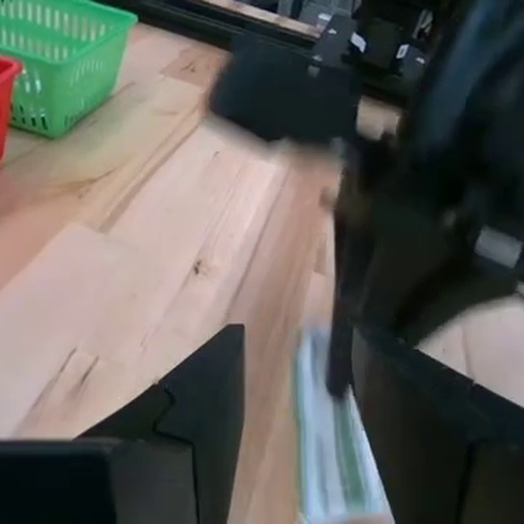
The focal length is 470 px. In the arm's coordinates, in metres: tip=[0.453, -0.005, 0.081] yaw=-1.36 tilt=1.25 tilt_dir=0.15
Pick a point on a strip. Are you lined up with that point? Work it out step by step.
Strip: pixel (326, 428)
Where the gripper would land, going straight down: (243, 515)
Offset right in the image: about 0.034 m
Offset up in the image: about 0.037 m
Image right, in the arm's axes = (cos(yaw), sin(yaw)) = (cos(-1.36), sin(-1.36)) = (0.209, -0.978)
Image up, in the arm's axes = (-sin(yaw), cos(yaw)) = (0.978, 0.209)
Move = offset right * image right + offset up * image up = 0.034 * (0.209, -0.978) + 0.037 * (0.978, 0.209) = (0.043, -0.026) m
Goal = tip + move = (0.453, -0.005) + (0.043, -0.026) = (0.496, -0.031) m
Length of the move = sqrt(0.043^2 + (-0.026)^2) = 0.050 m
Lined up (within 0.02 m)? 0.050 >= 0.02, so no
